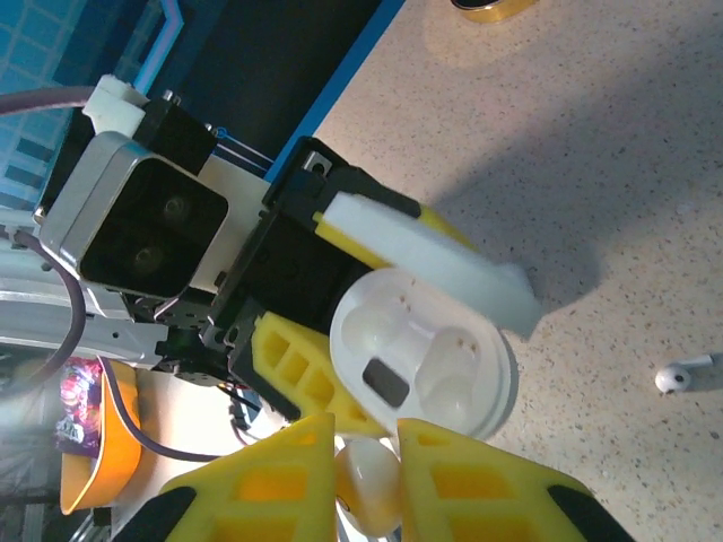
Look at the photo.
Input: Which is the more distant of the surface at column 142, row 461 and the surface at column 367, row 59?
Output: surface at column 142, row 461
Input: distance from camera to the surface at column 120, row 44? I need it in cm. Round it.
Output: 54
Input: Find the depth of the surface at column 315, row 150. I need it in cm. Round it.
Output: 18
